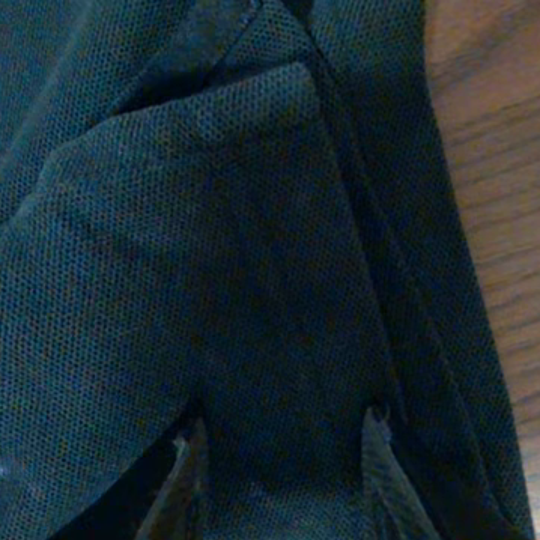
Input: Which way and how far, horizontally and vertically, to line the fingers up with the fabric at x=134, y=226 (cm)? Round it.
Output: left: 3 centimetres, then up: 4 centimetres
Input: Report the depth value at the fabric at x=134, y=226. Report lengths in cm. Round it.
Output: 9 centimetres
